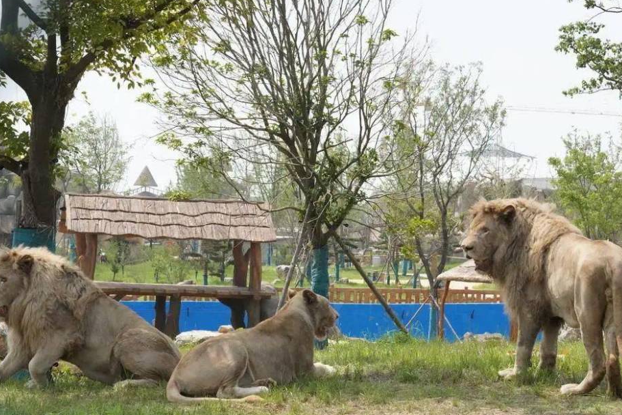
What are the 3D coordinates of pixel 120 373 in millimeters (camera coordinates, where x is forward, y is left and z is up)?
(8438, 2023, -1766)

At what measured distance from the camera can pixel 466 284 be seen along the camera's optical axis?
5021 cm

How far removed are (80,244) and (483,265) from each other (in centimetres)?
1294

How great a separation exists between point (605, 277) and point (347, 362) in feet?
12.6

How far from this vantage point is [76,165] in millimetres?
11709

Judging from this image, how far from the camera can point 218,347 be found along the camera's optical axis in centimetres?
778

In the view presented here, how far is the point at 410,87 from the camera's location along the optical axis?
701 inches

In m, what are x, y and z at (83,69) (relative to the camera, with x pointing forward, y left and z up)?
(9.64, 2.77, 1.68)

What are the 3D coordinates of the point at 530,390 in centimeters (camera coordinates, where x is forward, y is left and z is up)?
(746, -208, -172)

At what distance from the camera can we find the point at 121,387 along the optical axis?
7.93 m

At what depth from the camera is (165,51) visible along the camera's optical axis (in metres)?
12.4

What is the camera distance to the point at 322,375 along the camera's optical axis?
864 centimetres

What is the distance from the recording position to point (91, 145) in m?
49.4

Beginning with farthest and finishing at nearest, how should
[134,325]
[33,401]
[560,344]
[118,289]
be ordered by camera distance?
[118,289]
[560,344]
[134,325]
[33,401]

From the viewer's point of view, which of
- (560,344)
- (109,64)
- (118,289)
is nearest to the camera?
(109,64)

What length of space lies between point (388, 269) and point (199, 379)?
37.7 m

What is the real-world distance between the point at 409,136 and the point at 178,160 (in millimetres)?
10955

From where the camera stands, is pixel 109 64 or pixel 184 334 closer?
pixel 109 64

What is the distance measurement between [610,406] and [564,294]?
3.72ft

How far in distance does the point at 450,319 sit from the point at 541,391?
19.6 m

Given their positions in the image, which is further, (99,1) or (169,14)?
(169,14)

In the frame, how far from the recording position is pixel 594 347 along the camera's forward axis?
7.00 m

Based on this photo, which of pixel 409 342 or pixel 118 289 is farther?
pixel 118 289
